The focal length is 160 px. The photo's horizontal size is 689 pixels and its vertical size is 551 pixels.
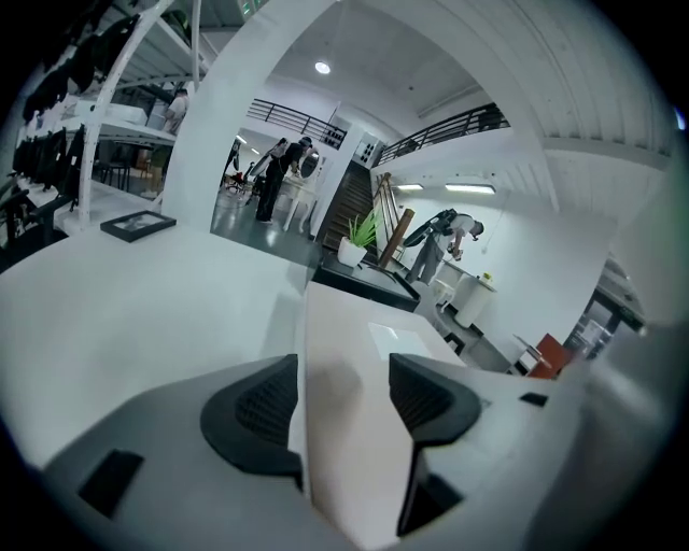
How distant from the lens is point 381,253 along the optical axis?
11.321 ft

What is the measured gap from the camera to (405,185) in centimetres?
432.0

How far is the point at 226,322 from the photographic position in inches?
7.43

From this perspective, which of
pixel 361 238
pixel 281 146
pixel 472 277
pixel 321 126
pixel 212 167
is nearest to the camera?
pixel 361 238

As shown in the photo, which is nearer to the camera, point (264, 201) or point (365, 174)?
point (264, 201)

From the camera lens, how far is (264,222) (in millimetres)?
2740

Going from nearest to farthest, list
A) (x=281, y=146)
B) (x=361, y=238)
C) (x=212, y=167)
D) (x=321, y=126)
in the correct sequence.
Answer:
(x=361, y=238) → (x=212, y=167) → (x=281, y=146) → (x=321, y=126)

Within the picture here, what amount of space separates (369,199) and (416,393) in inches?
205.87

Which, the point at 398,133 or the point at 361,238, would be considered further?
the point at 398,133

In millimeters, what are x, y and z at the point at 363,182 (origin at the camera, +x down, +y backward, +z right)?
(-3197, -5083, 674)

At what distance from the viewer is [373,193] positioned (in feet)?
16.137

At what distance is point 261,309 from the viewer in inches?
9.40

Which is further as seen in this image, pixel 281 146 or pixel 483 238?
pixel 483 238

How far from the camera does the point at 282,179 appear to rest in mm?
2365

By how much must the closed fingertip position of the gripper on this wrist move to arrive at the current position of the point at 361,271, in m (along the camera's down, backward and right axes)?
(-0.062, -0.244, 0.031)

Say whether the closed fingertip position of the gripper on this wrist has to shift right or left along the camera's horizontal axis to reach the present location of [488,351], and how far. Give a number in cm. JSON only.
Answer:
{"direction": "right", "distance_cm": 226.6}

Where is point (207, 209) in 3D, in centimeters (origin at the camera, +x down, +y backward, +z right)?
(-40.5, -77.5, -82.7)

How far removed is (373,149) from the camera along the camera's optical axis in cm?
629.5

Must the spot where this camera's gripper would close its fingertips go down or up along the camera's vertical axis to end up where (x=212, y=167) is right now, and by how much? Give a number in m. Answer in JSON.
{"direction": "up", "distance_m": 0.654}

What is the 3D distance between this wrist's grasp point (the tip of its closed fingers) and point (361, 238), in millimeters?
274

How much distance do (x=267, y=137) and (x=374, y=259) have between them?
19.226 feet

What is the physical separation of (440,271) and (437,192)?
8.646 feet

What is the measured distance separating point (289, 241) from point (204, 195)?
1.706 metres

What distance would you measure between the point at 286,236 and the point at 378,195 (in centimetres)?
326.1

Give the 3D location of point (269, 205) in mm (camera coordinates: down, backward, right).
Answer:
(-1225, -2537, -1275)

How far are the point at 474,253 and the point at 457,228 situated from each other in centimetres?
142.0

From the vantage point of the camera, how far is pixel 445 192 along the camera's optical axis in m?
3.650
